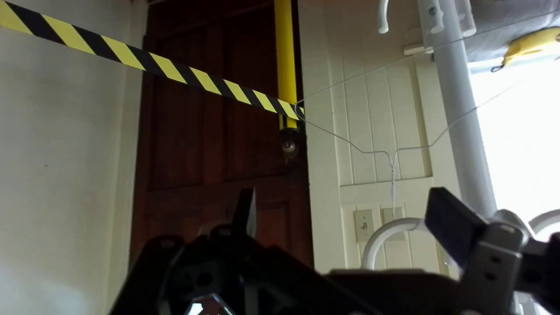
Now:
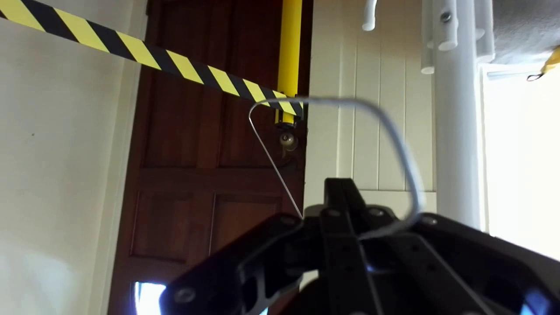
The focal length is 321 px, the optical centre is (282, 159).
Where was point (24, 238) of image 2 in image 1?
[41, 267]
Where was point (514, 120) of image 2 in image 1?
[486, 109]
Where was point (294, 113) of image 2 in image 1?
[296, 118]
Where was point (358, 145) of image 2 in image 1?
[354, 145]
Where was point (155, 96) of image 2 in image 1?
[155, 123]
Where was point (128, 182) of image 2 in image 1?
[135, 207]
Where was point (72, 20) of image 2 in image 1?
[114, 45]
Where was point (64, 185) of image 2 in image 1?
[75, 213]
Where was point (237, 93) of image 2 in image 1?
[249, 103]
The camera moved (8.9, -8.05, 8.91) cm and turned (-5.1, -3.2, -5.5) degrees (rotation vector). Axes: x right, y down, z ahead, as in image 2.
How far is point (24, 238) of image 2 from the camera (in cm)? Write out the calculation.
In image 1: (41, 267)
Lens distortion: small
Without the rotation = (41, 267) rotated by (5.1, 3.2, 5.5) degrees = (65, 211)
Parallax in x = 65 - 24 = 41 px
Pixels from centre = 65 - 282 = -217 px
Depth = (focal length · move right - pixels from centre · move ahead) / parallax = (321 · 8.9 - (-217) · 8.91) / 41 = (2856.9 - (-1933.47)) / 41 = 4790.37 / 41 = 116.8 cm
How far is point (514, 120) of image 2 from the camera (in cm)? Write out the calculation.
In image 1: (486, 109)
Lens distortion: small
Without the rotation = (486, 109) rotated by (5.1, 3.2, 5.5) degrees = (521, 99)
Parallax in y = 99 - 120 = -21 px
Pixels from centre = 99 - 159 = -60 px
Depth = (focal length · move down - pixels from centre · move ahead) / parallax = (321 · (-8.05) - (-60) · 8.91) / (-21) = (-2584.05 - (-534.6)) / (-21) = -2049.45 / (-21) = 97.6 cm
